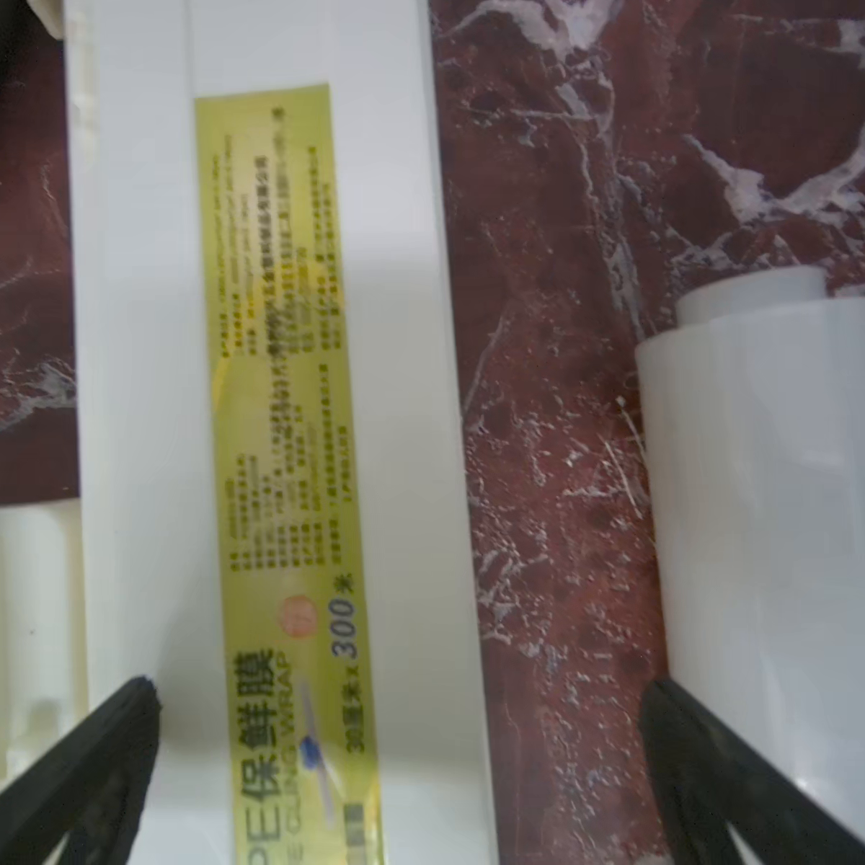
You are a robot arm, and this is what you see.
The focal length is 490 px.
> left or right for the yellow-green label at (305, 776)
left
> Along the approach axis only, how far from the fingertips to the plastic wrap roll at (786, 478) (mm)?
roughly 59mm
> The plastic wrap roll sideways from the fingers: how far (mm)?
113mm to the right
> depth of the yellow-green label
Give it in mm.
roughly 95mm
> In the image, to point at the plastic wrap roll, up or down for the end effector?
up
